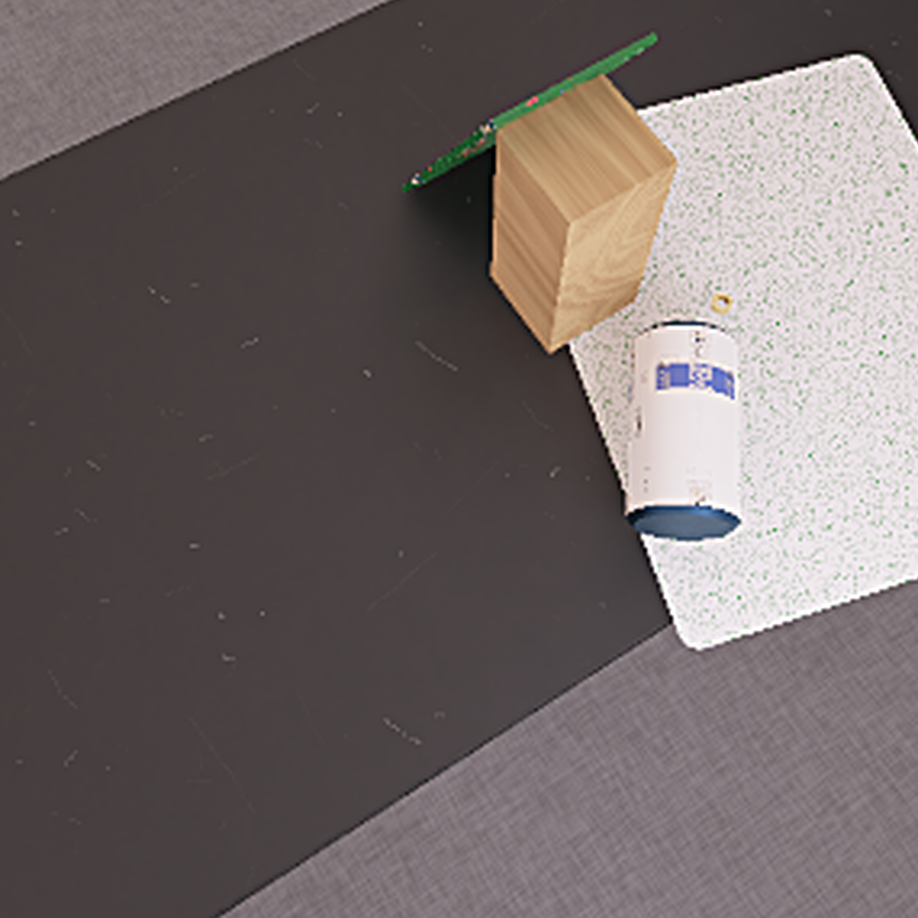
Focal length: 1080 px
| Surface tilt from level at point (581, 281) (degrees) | 90 |
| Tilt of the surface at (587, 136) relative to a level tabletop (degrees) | 0 |
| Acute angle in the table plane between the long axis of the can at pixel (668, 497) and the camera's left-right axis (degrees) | 85 |
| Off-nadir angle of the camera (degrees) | 18 |
